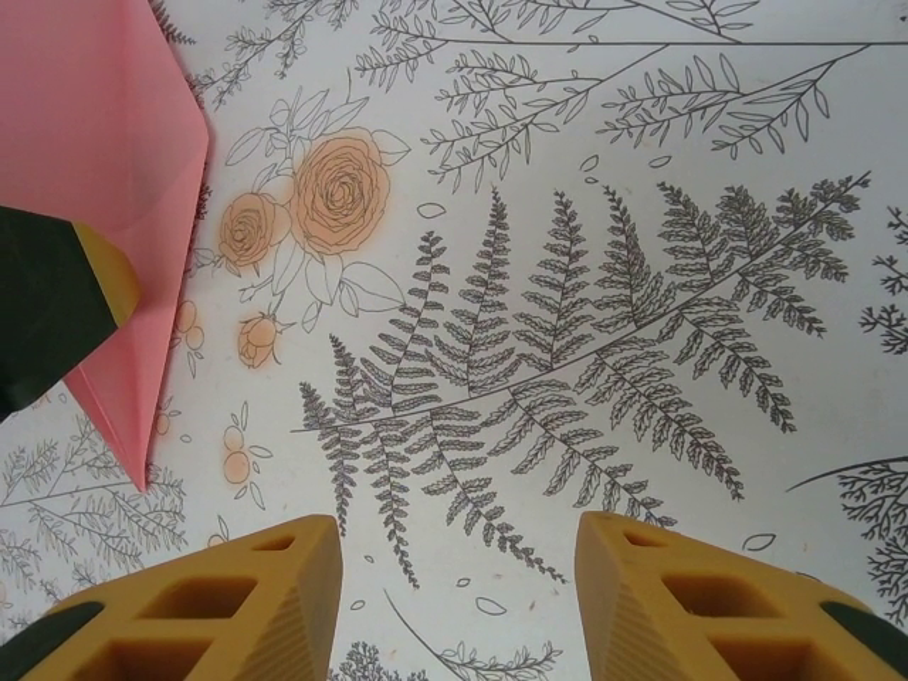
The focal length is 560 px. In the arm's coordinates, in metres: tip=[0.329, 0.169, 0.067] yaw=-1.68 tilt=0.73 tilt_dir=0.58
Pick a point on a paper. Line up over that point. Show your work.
Paper: pixel (102, 126)
Where the gripper would land: (561, 491)
Gap right in the picture: about -0.184 m
Gap up in the picture: about 0.132 m
Picture right, in the arm's axes = (cos(yaw), sin(yaw)) = (cos(-1.68), sin(-1.68)) = (-0.109, -0.994)
Picture up, in the arm's axes = (-sin(yaw), cos(yaw)) = (0.994, -0.109)
Move = gap right * picture right + gap up * picture up = -0.184 * (-0.109, -0.994) + 0.132 * (0.994, -0.109) = (0.151, 0.169) m
New position = tip + move = (0.329, 0.169) + (0.151, 0.169) = (0.480, 0.338) m
Length of the move = sqrt(0.151^2 + 0.169^2) = 0.227 m
Lined up before moving (within 0.02 m)? 0.227 >= 0.02, so no
